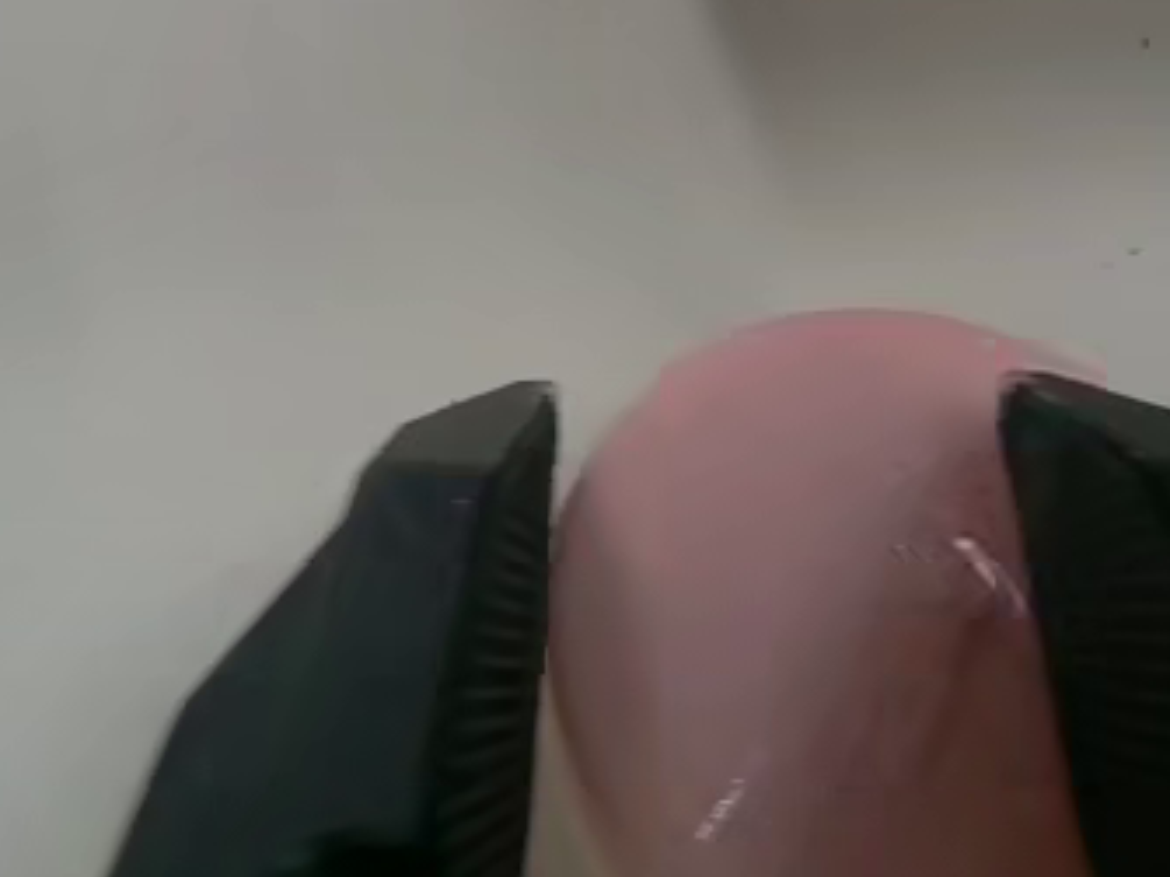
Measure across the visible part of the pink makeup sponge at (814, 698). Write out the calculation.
Actual span ≈ 3.0 cm
Edges: (561, 725), (1041, 675)
Apparent span = √((1041 − 561)² + (725 − 675)²) = 483 px
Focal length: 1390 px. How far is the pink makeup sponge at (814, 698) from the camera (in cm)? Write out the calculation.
Depth = focal length × actual span / apparent span = 1390 × 3.0 / 483 = 8.6 cm
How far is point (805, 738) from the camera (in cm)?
8.3
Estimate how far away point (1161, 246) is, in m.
0.138
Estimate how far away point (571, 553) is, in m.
0.092
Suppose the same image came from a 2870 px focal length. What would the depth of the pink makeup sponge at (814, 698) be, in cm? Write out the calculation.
Depth = focal length × actual span / apparent span = 2870 × 3.0 / 483 = 17.8 cm
